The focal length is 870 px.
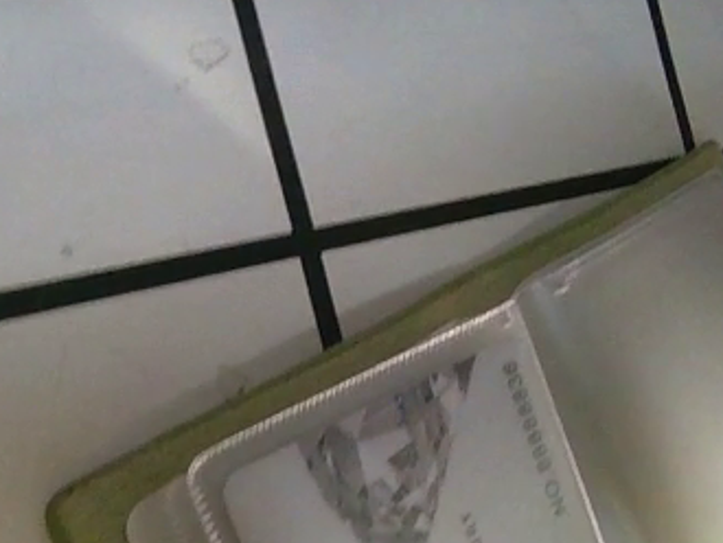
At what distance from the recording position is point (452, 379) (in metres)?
0.13

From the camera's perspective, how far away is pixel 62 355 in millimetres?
108

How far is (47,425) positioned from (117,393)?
0.01 meters

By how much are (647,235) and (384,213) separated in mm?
61

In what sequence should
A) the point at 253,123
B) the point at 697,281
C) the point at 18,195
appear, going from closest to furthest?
the point at 18,195, the point at 253,123, the point at 697,281

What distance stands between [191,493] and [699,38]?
153 millimetres

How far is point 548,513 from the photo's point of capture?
0.451 ft

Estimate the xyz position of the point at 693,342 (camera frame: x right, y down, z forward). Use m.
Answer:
(0.064, 0.014, 0.175)

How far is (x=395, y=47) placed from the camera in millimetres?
150

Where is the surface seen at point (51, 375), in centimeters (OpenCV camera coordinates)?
(-3.9, 1.3, 10.6)

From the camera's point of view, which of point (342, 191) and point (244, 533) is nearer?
point (244, 533)

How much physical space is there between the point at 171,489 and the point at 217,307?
0.086 feet

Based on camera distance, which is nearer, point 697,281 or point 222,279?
point 222,279

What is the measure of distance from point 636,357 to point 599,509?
1.23 inches

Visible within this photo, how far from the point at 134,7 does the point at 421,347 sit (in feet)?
0.21

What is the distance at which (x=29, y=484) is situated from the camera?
0.334 ft

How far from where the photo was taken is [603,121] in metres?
0.18

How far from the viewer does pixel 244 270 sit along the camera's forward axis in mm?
125

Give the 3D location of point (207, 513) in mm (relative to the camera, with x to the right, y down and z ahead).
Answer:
(-21, 32, 112)

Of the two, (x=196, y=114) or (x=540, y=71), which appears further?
(x=540, y=71)

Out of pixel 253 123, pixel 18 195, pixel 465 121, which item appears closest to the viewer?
pixel 18 195

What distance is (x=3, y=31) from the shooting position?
111 mm

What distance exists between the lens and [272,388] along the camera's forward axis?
12.2cm
